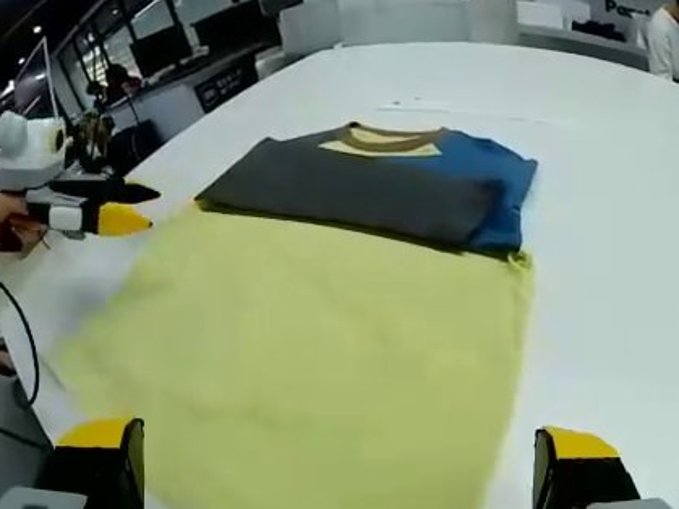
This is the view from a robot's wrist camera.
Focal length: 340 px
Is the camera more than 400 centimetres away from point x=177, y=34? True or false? False.
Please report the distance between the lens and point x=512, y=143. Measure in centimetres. 34.1 centimetres.
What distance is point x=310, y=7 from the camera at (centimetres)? 188.2 centimetres.
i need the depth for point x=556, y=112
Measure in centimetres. 39.0 centimetres.
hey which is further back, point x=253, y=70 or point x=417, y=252 Point x=253, y=70.
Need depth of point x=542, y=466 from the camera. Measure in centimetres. 7.6 centimetres.
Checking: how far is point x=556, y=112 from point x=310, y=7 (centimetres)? 216.1 centimetres.
